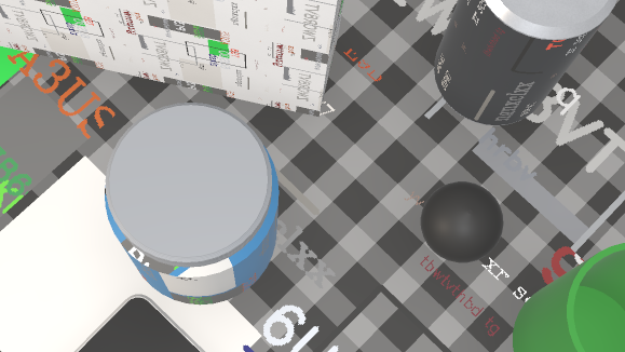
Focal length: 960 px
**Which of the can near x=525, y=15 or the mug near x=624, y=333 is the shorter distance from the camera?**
the can

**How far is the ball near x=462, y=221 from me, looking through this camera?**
19.2 inches

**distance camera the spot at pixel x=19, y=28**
20.3 inches

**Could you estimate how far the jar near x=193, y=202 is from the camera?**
16.6 inches

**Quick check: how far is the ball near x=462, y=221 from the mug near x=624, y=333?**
4.3 inches

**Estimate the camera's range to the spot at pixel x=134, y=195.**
16.6 inches

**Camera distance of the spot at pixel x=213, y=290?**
18.6 inches

